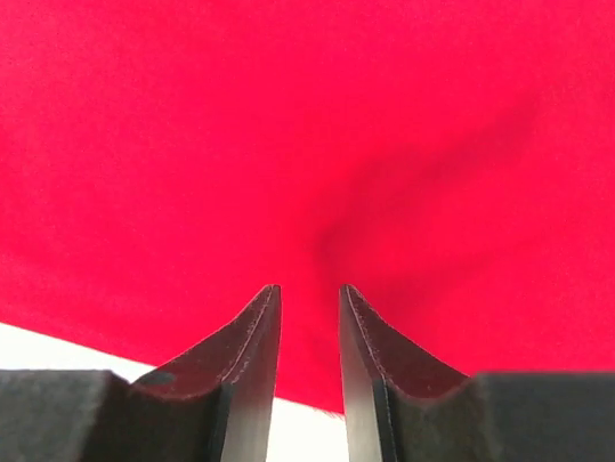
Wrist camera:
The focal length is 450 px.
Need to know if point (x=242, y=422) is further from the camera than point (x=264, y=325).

No

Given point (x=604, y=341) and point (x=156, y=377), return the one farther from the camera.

Point (x=604, y=341)

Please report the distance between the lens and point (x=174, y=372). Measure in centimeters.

~7.8 cm

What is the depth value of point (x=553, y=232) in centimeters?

~17.7 cm

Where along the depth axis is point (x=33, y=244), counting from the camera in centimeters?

~21.4 cm

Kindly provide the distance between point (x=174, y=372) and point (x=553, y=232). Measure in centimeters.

~15.9 cm

